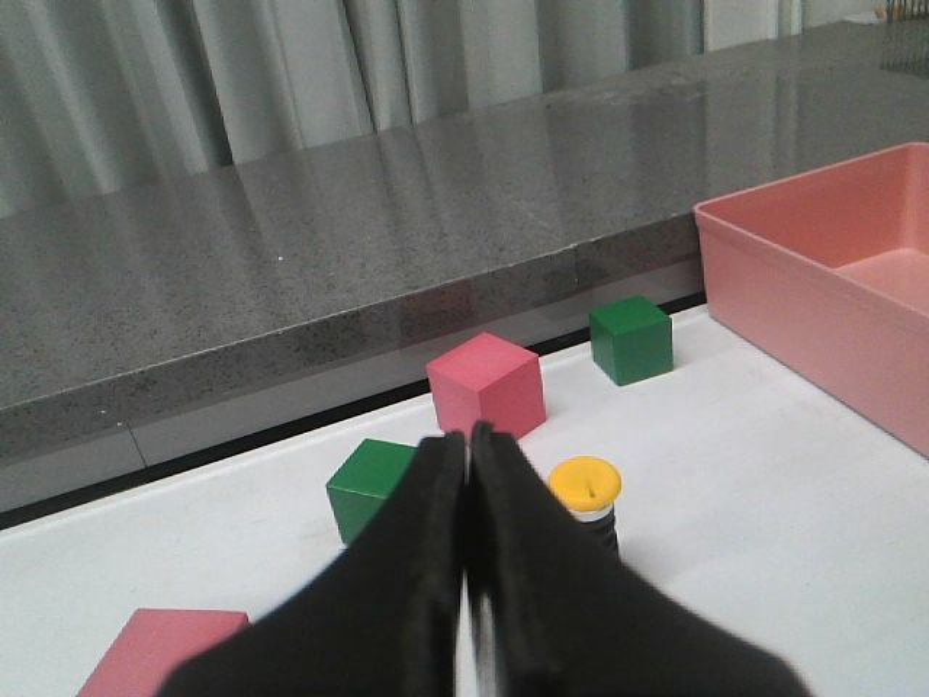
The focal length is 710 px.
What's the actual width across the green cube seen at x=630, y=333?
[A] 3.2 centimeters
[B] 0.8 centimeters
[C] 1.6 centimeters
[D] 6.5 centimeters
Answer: [D]
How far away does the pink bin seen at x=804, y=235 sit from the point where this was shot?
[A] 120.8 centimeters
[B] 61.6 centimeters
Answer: [B]
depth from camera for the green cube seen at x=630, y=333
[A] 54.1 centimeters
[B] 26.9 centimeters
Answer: [A]
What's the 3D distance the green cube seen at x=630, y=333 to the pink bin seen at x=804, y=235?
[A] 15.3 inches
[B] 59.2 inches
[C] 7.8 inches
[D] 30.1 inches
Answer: [C]
